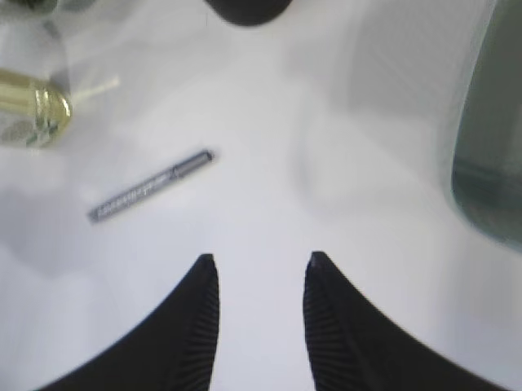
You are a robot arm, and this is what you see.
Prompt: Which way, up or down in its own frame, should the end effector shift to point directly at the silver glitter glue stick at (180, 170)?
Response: Move down.

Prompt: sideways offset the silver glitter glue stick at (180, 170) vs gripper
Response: About 6.3 centimeters to the left.

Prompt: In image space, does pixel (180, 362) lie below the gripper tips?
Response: Yes.

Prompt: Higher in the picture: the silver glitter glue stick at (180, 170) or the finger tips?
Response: The silver glitter glue stick at (180, 170) is higher in the picture.

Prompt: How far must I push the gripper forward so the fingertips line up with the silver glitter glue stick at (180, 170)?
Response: That'd be 21.5 centimeters.

